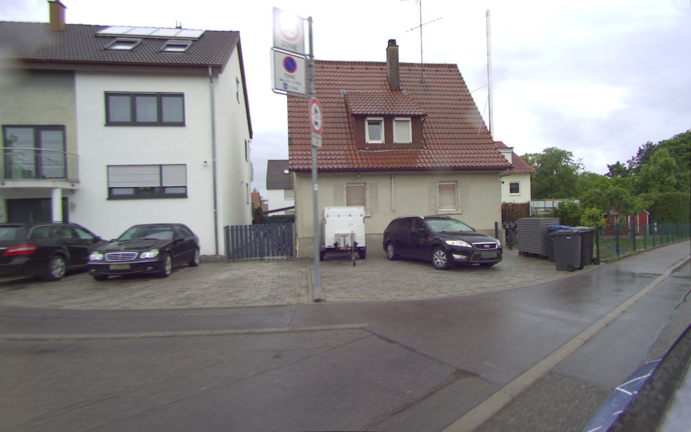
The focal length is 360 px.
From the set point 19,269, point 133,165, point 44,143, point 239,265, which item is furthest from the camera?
point 44,143

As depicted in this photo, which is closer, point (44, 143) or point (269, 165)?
point (44, 143)

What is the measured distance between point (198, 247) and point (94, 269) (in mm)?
3885

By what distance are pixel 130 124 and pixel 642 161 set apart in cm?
7486

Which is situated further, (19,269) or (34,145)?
(34,145)

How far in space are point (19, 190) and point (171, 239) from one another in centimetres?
722

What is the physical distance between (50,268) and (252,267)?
4986 millimetres

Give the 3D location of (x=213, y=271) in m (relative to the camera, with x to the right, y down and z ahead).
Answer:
(-3.59, 1.62, 10.08)

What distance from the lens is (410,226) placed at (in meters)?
11.6

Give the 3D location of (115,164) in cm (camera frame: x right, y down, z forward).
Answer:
(-867, -176, 1372)

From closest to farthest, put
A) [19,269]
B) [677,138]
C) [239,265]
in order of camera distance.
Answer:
[19,269] → [239,265] → [677,138]

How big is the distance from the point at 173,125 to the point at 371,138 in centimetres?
809

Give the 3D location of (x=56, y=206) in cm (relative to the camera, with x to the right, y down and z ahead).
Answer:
(-992, -19, 1245)

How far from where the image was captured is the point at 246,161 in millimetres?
23212

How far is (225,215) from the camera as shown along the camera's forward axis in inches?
583

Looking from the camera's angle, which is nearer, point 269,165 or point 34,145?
point 34,145

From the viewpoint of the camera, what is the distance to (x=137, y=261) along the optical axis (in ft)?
28.0

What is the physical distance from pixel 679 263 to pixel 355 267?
9286mm

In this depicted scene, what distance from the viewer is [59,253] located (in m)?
9.40

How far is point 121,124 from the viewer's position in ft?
45.2

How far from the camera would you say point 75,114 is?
13524 millimetres

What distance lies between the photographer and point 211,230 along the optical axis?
1424 cm

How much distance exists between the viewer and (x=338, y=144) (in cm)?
1549
